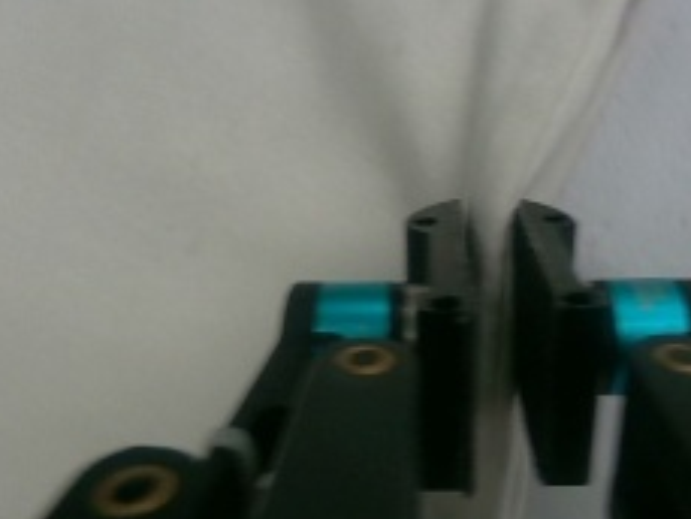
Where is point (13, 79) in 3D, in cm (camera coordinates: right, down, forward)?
(-7.5, -4.1, 15.8)

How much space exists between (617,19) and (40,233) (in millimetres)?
126

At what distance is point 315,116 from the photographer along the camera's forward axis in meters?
0.14

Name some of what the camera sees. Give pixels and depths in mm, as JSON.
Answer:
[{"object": "cloth", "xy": [155, 128], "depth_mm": 146}]

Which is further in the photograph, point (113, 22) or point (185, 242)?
point (113, 22)

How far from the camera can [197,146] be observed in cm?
14.2

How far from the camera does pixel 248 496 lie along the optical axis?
0.07 meters

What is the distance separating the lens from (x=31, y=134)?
15.1 centimetres

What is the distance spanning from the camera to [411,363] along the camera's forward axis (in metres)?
0.07

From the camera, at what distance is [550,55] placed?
0.12 m

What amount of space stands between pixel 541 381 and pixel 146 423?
0.236ft

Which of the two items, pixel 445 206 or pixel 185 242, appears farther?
pixel 185 242

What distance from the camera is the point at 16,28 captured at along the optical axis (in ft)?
0.54

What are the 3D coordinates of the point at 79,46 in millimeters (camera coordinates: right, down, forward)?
(-61, -49, 159)

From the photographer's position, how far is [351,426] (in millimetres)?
62

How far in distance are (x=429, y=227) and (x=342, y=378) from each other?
3.3 centimetres

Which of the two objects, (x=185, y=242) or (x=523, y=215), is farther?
(x=185, y=242)

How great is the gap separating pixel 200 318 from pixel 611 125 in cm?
8.8
